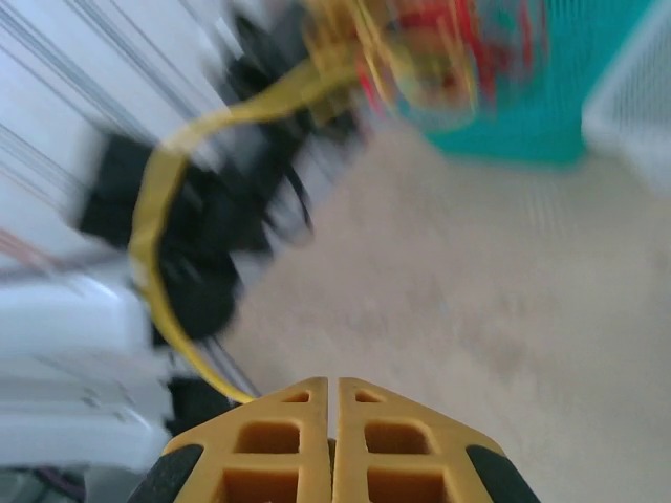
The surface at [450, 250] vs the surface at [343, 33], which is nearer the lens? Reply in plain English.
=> I'd say the surface at [343, 33].
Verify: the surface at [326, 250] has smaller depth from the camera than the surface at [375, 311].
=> No.
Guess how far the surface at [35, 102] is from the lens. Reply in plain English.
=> That's 52.2 centimeters.
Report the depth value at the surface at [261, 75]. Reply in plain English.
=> The camera is 24.8 centimeters from the surface at [261, 75].
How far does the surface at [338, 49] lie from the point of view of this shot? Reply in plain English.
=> The depth is 23.3 centimeters.
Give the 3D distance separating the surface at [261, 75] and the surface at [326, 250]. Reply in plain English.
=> About 40.8 centimeters.
